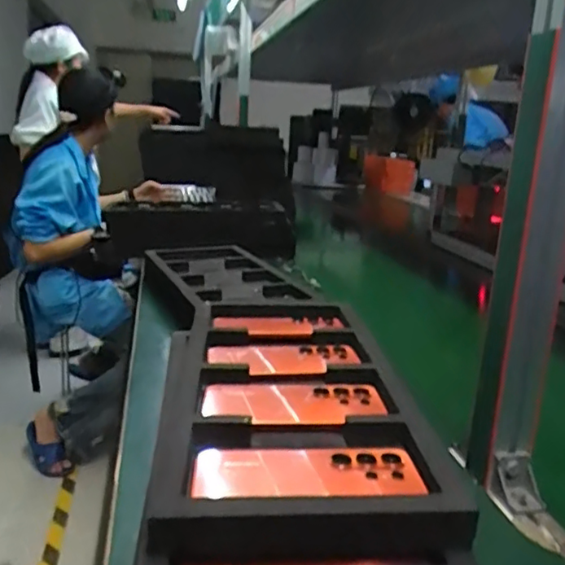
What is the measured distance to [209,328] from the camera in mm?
719

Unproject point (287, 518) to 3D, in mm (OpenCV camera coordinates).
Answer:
(3, 154, 385)

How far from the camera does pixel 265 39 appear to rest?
2.122 metres

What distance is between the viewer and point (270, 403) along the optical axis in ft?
1.818

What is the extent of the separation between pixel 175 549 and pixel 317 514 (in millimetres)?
94

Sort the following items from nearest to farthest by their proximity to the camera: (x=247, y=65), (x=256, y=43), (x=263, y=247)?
1. (x=263, y=247)
2. (x=256, y=43)
3. (x=247, y=65)

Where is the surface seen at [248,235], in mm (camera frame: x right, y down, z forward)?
(-86, -120, 1508)

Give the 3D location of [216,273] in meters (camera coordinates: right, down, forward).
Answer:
(-0.141, -0.018, 1.250)

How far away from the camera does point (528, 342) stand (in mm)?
546

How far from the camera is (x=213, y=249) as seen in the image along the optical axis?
4.359 ft

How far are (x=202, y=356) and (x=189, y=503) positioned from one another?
251 millimetres

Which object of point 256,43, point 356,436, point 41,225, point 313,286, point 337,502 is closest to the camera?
point 337,502

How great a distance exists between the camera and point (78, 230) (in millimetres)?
1763

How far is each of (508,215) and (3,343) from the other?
2.526m

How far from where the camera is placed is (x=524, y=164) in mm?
501

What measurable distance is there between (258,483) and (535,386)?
0.927 ft

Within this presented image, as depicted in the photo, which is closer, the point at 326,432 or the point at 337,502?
the point at 337,502

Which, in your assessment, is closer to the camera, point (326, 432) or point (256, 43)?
point (326, 432)

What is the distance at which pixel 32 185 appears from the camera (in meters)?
1.703

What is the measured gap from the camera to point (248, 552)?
0.389m

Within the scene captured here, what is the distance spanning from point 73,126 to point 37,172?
0.276 meters

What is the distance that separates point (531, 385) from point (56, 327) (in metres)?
1.804

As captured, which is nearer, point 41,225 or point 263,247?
point 263,247
